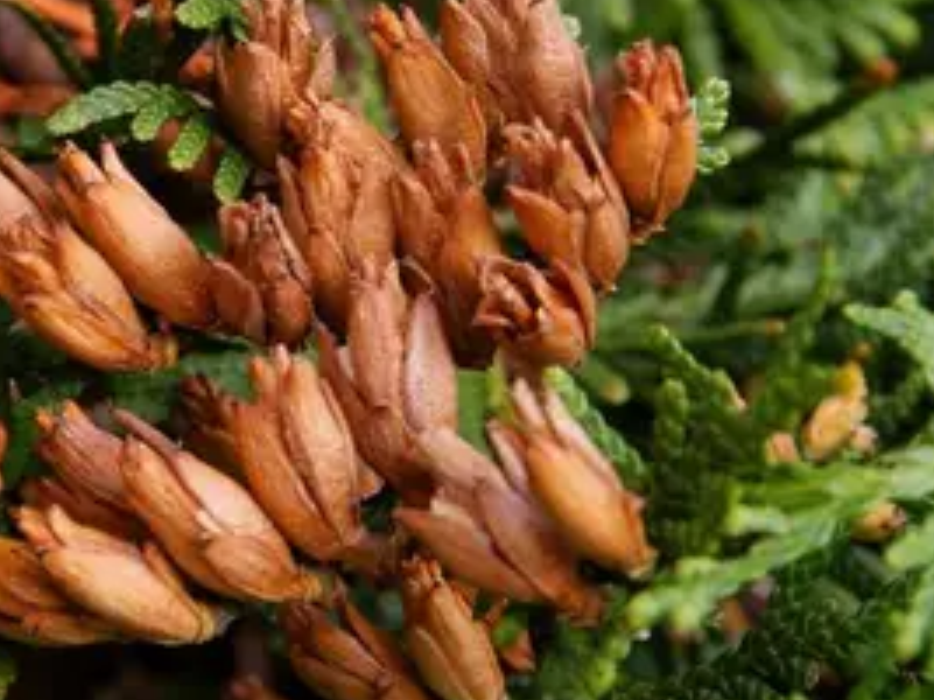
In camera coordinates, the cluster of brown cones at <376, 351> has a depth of 16.2 centimetres.
